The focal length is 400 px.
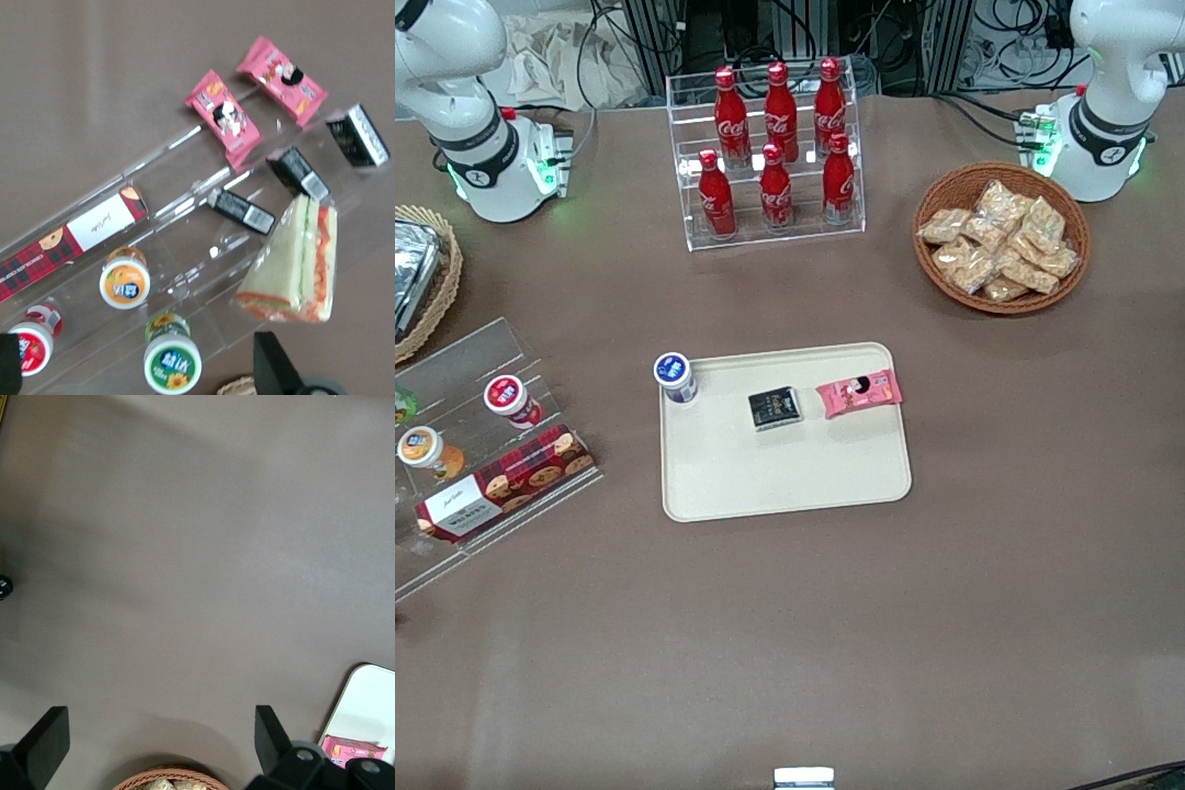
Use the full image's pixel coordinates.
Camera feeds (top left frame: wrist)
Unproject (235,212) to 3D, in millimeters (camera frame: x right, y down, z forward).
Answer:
(42, 18, 468)

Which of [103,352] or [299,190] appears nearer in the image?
[299,190]

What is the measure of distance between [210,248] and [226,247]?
2.5 cm

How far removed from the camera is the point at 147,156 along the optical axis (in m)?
0.593

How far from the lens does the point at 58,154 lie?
0.576m

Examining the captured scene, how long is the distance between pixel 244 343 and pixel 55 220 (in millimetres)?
345

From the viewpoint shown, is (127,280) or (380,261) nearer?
(127,280)

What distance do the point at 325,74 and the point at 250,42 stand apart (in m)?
0.124

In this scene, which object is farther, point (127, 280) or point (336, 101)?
point (336, 101)

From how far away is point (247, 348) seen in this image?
63.1 centimetres

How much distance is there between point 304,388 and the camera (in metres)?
0.105

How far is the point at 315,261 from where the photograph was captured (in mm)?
405

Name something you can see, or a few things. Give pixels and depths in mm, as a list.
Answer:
- sandwich [294,266]: 388 mm

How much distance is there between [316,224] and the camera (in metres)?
0.442

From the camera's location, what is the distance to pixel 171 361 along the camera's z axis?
37.8 cm

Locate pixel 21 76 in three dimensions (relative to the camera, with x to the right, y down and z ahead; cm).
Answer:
(-25.6, -17.6, 56.3)

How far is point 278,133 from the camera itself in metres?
0.616

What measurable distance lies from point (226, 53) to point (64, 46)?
0.238 metres
